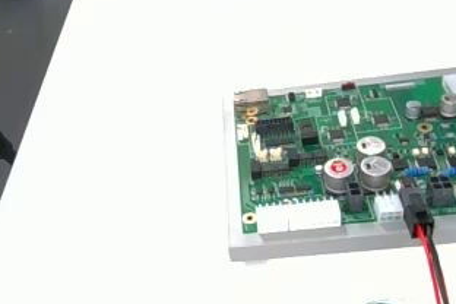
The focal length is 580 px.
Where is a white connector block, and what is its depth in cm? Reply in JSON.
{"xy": [385, 209], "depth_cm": 34.6}
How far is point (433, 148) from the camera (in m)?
0.39
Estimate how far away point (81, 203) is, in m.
0.62
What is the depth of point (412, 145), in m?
0.40
